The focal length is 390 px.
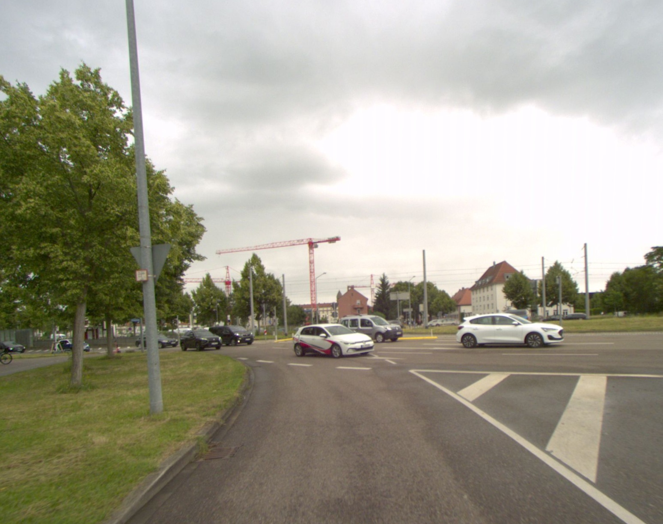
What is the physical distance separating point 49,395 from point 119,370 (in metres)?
7.50

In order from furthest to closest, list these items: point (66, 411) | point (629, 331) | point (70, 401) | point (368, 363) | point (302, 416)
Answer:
point (629, 331) → point (368, 363) → point (70, 401) → point (66, 411) → point (302, 416)

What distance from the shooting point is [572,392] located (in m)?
6.89

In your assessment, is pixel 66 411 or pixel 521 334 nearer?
pixel 66 411

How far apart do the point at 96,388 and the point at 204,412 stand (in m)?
7.02

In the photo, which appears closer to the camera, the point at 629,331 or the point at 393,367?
the point at 393,367

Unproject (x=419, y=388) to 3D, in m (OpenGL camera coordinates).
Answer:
(2.06, -2.92, -8.53)

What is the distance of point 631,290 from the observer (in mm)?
74095

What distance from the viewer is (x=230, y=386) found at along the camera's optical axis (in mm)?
10175

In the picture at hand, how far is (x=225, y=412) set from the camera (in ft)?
23.4

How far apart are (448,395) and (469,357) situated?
22.4ft

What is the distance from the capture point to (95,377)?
15832mm

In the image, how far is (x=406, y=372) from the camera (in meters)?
11.1

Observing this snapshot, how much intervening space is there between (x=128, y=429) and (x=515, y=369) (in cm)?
939

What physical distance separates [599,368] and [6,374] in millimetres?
25245

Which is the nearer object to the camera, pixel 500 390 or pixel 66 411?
pixel 500 390

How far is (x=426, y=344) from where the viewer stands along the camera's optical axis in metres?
21.1

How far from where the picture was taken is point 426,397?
7.43 metres

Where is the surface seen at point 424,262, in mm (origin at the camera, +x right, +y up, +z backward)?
(10297, -185, -42070)

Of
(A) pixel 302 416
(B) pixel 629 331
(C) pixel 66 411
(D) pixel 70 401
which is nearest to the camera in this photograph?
(A) pixel 302 416

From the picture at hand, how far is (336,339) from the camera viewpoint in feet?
52.8

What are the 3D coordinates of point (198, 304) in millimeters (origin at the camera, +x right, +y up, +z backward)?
(-24909, -8401, -76685)

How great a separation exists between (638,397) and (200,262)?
20573 millimetres
